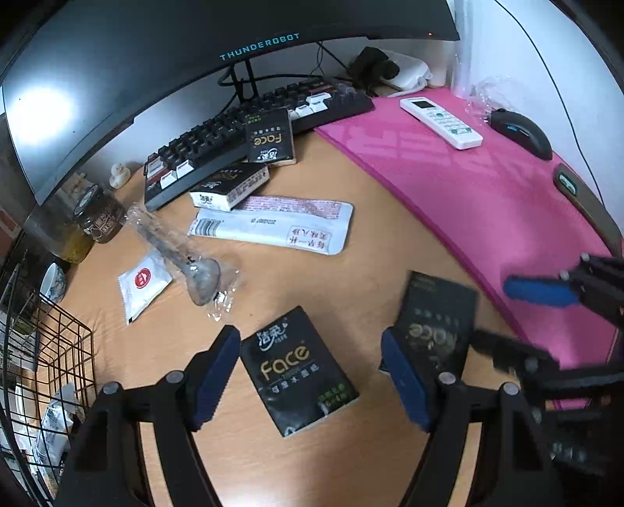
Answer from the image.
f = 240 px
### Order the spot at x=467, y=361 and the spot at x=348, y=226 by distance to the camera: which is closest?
The spot at x=467, y=361.

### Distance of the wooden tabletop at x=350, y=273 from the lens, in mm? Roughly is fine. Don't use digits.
One hundred sixty-five millimetres.

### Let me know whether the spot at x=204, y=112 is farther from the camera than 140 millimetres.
Yes.

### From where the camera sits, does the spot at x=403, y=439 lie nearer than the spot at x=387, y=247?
Yes.

